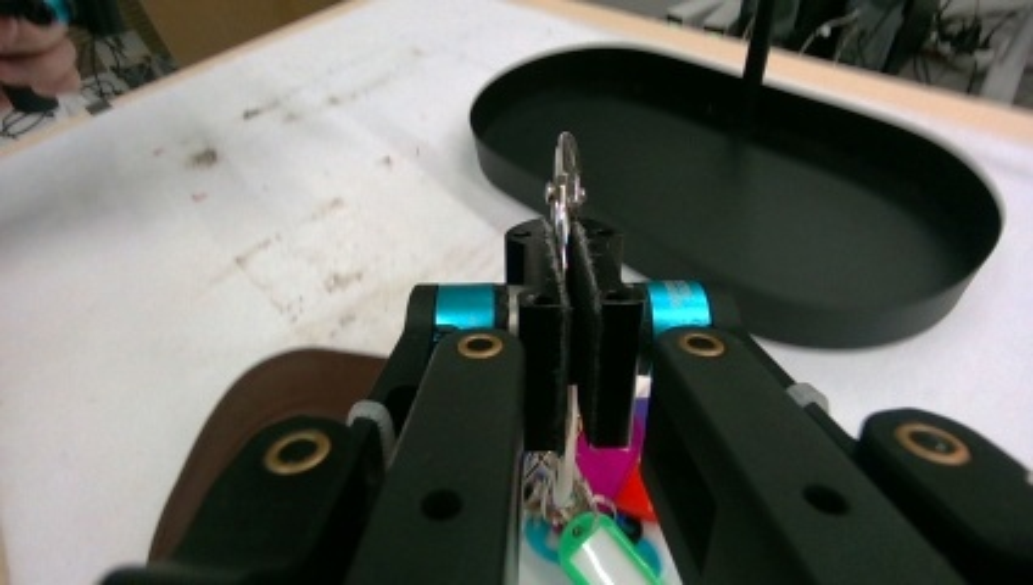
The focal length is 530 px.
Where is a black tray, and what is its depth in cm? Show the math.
Position in the image: (812, 210)
Endpoints: (471, 112), (968, 277)
Apparent size = √((968 − 471)² + (277 − 112)²) = 524 px
Physical size ≈ 28.4 cm
Depth = focal length × physical size ÷ apparent size = 530 × 28.4 ÷ 524 = 28.7 cm
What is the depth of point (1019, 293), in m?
0.235
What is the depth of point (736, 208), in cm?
29.4
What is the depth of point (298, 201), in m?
0.354
